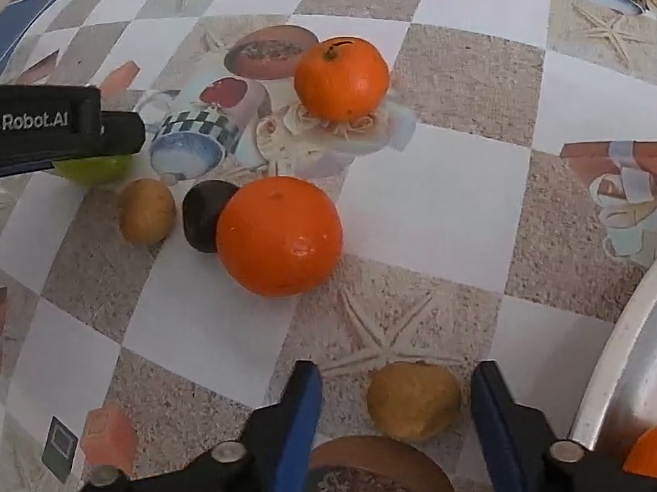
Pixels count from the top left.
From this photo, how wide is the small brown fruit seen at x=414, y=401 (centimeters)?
2.6 cm

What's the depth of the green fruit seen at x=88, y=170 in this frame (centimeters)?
15.0 cm

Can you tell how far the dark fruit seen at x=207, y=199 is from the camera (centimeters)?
14.0 cm

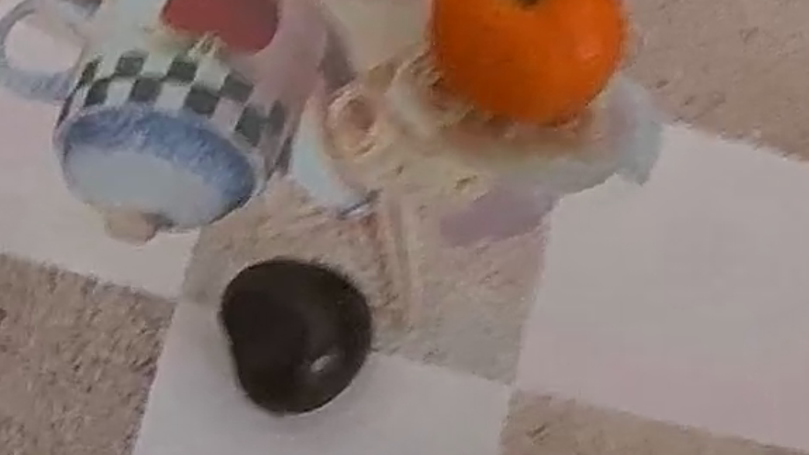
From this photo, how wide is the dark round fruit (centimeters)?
2.5 cm

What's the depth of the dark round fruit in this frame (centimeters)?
14.4 cm

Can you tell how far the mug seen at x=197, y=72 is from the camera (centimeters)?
17.5 cm

